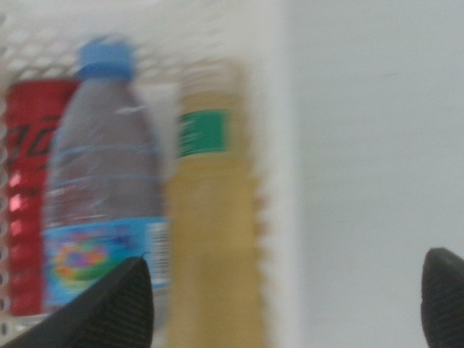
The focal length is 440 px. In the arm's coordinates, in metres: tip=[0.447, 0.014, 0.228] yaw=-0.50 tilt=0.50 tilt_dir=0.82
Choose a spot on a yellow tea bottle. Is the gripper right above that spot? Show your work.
Yellow tea bottle: at (214, 221)
Going straight down, the gripper lands at: (250, 255)
Gap right in the picture ≈ -0.020 m
Gap up in the picture ≈ 0.020 m
Picture right, in the arm's axes = (cos(yaw), sin(yaw)) = (cos(-0.50), sin(-0.50)) = (0.878, -0.479)
Picture up, in the arm's axes = (-sin(yaw), cos(yaw)) = (0.479, 0.878)
Move = gap right × picture right + gap up × picture up = -0.020 × (0.878, -0.479) + 0.020 × (0.479, 0.878) = (-0.008, 0.027) m
Target = tip + move = (0.447, 0.014) + (-0.008, 0.027) = (0.439, 0.041) m
Distance to move = √((-0.008)² + 0.027²) = 0.028 m
Lined up (within 0.02 m)? 0.028 ≥ 0.02, so no
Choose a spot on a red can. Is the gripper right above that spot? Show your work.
Red can: at (27, 192)
Going straight down, the gripper lands at: (250, 255)
Gap right in the picture ≈ -0.139 m
Gap up in the picture ≈ 0.042 m
Picture right, in the arm's axes = (cos(yaw), sin(yaw)) = (cos(-0.50), sin(-0.50)) = (0.878, -0.479)
Picture up, in the arm's axes = (-sin(yaw), cos(yaw)) = (0.479, 0.878)
Move = gap right × picture right + gap up × picture up = -0.139 × (0.878, -0.479) + 0.042 × (0.479, 0.878) = (-0.102, 0.103) m
Target = tip + move = (0.447, 0.014) + (-0.102, 0.103) = (0.345, 0.117) m
Distance to move = √((-0.102)² + 0.103²) = 0.145 m
Lined up (within 0.02 m)? 0.145 ≥ 0.02, so no
